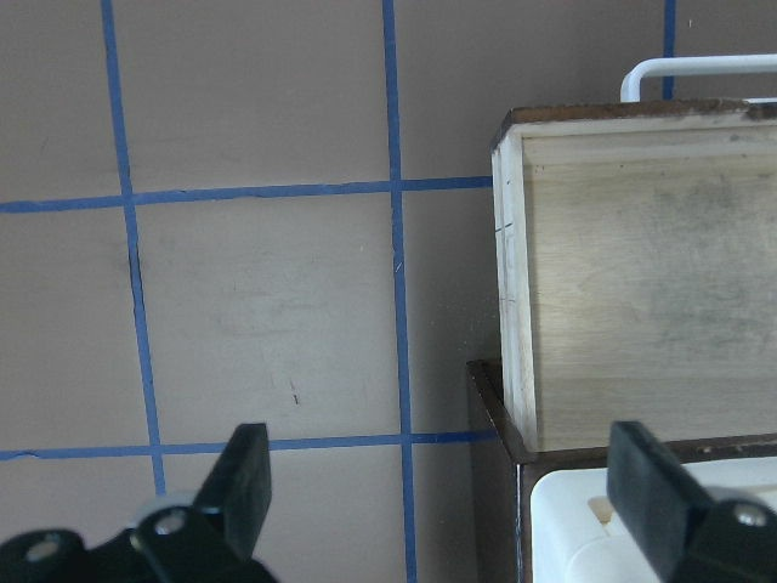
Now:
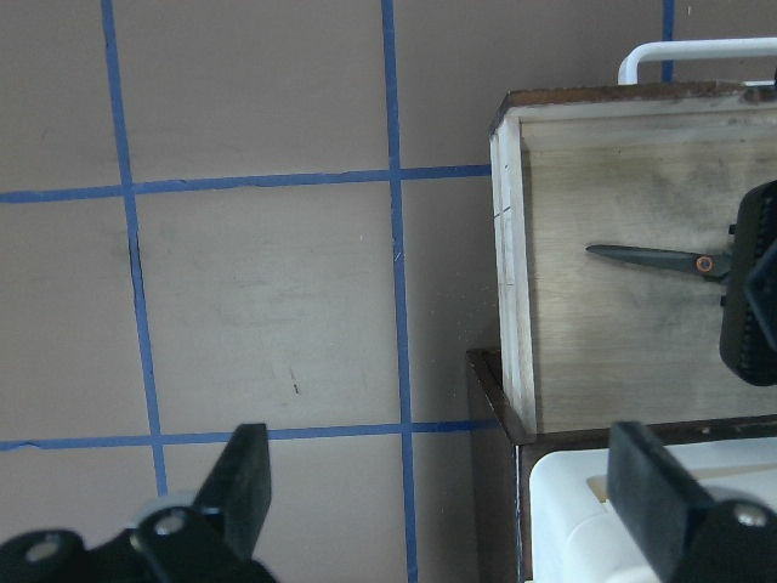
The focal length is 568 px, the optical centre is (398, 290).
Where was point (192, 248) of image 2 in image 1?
[192, 258]
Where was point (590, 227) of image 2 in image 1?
[591, 242]
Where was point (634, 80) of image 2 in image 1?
[637, 97]
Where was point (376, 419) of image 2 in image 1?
[376, 430]
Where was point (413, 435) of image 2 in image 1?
[413, 446]
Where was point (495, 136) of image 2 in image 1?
[497, 151]
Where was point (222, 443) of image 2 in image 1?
[222, 448]
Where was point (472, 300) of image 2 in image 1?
[473, 311]
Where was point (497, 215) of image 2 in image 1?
[498, 230]
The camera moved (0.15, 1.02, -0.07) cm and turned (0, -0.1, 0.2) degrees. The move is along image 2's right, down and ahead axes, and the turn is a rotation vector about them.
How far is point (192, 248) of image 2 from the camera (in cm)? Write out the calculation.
Same point in image 1: (192, 258)
Lens distortion: small
With the camera's turn undone = (192, 258) rotated by (0, 0.1, -0.2) degrees = (193, 259)
Disparity in y = 259 - 248 = 11 px
Pixels from centre = 259 - 290 = -31 px
Depth = (focal length · move down - pixels from centre · move ahead) / disparity = (568 · 1.02 - (-31) · (-0.07)) / 11 = (579.36 - 2.17) / 11 = 577.19 / 11 = 52.5 cm
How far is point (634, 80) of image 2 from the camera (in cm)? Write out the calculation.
Same point in image 1: (637, 97)
Lens distortion: small
With the camera's turn undone = (637, 97) rotated by (0, 0.1, -0.2) degrees = (637, 96)
Disparity in y = 96 - 80 = 16 px
Pixels from centre = 96 - 290 = -194 px
Depth = (focal length · move down - pixels from centre · move ahead) / disparity = (568 · 1.02 - (-194) · (-0.07)) / 16 = (579.36 - 13.58) / 16 = 565.78 / 16 = 35.4 cm
